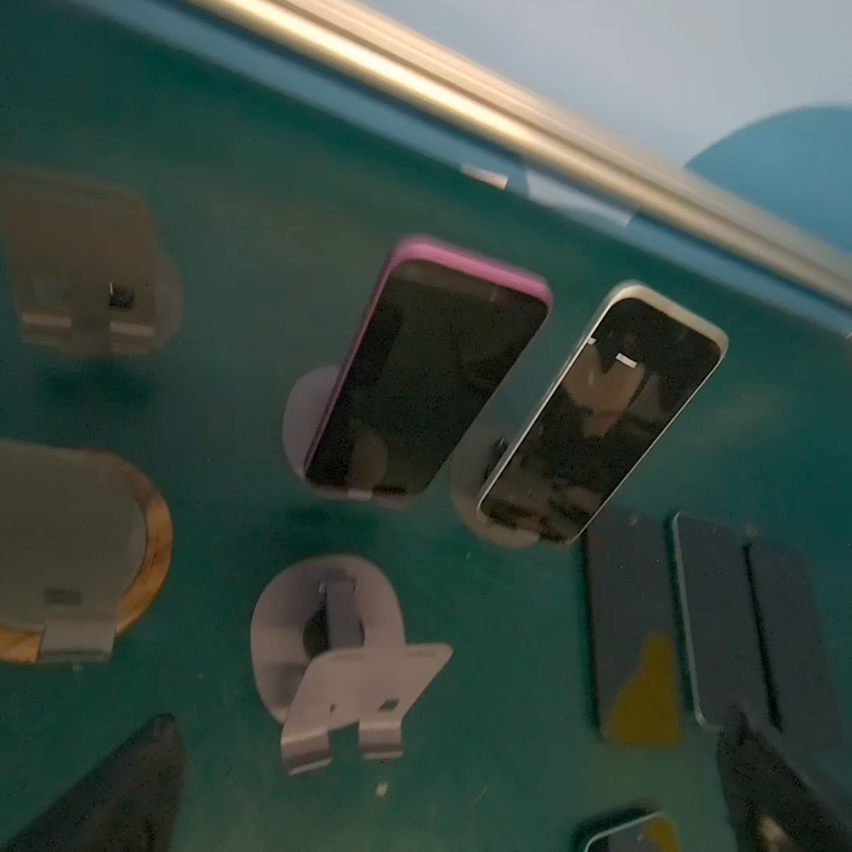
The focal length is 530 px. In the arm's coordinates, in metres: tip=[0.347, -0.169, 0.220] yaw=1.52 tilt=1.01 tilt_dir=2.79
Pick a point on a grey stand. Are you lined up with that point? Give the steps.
Grey stand: pixel (338, 668)
Spot straight below the gripper: (263, 733)
Offset right in the image ~ 0.011 m
Offset up in the image ~ 0.021 m
Image right, in the arm's axes = (cos(yaw), sin(yaw)) = (cos(1.52), sin(1.52)) = (0.051, 0.999)
Image up, in the arm's axes = (-sin(yaw), cos(yaw)) = (-0.999, 0.051)
Move = offset right * image right + offset up * image up = 0.011 * (0.051, 0.999) + 0.021 * (-0.999, 0.051) = (-0.020, 0.012) m
New position = tip + move = (0.347, -0.169) + (-0.020, 0.012) = (0.327, -0.157) m
Distance to move = sqrt((-0.020)**2 + 0.012**2) = 0.023 m
Lined up (within 0.02 m)? 0.023 >= 0.02, so no
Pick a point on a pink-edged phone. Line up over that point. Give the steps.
Pink-edged phone: pixel (454, 315)
Spot straight below the gripper: (263, 733)
Offset right in the image ~ 0.028 m
Offset up in the image ~ 0.135 m
Image right, in the arm's axes = (cos(yaw), sin(yaw)) = (cos(1.52), sin(1.52)) = (0.051, 0.999)
Image up, in the arm's axes = (-sin(yaw), cos(yaw)) = (-0.999, 0.051)
Move = offset right * image right + offset up * image up = 0.028 * (0.051, 0.999) + 0.135 * (-0.999, 0.051) = (-0.133, 0.035) m
New position = tip + move = (0.347, -0.169) + (-0.133, 0.035) = (0.214, -0.134) m
Distance to move = sqrt((-0.133)**2 + 0.035**2) = 0.138 m
Lined up before the move (within 0.02 m)? 0.138 >= 0.02, so no
